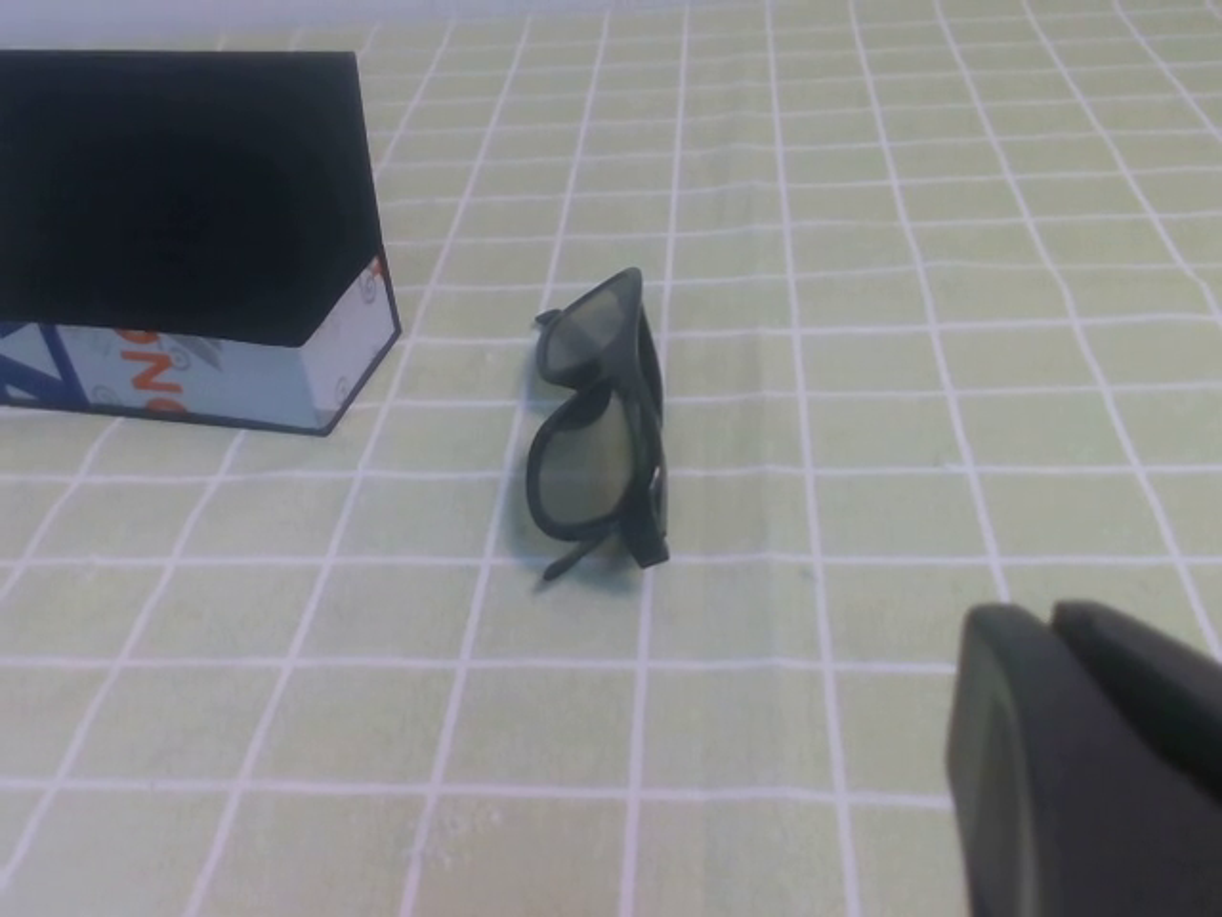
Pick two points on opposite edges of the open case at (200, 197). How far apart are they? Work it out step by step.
True span ≈ 12.2 cm
Opposite edges: (200, 54), (200, 421)
Apparent span = 421 - 54 = 367 px
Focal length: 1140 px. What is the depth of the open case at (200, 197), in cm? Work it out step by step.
Depth = focal length * true span / apparent span = 1140 * 12.2 / 367 = 37.9 cm
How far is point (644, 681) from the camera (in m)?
0.30
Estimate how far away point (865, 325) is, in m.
0.42
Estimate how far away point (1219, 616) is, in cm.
31.3
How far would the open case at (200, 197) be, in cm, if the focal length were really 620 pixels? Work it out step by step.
Depth = focal length * true span / apparent span = 620 * 12.2 / 367 = 20.6 cm
